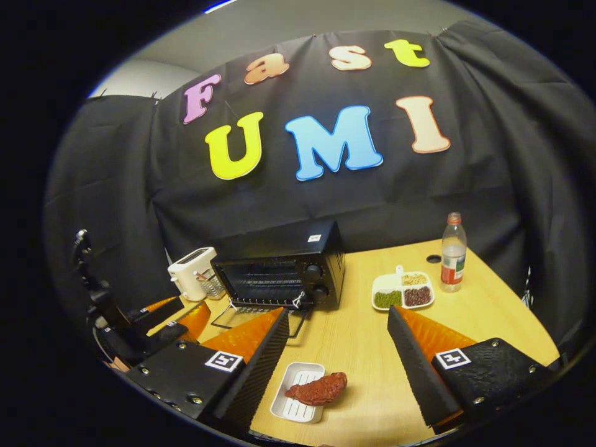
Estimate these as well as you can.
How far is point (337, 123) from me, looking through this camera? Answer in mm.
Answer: In this image, the depth of point (337, 123) is roughly 669 mm.
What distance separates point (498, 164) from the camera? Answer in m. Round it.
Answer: In camera coordinates, point (498, 164) has a depth of 0.47 m.
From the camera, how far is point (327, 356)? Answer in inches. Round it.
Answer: In camera coordinates, point (327, 356) has a depth of 13 in.
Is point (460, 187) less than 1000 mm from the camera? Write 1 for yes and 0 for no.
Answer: 1
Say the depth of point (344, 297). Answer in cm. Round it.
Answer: The camera sees point (344, 297) at a depth of 51 cm.
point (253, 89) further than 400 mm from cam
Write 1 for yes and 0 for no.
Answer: 1
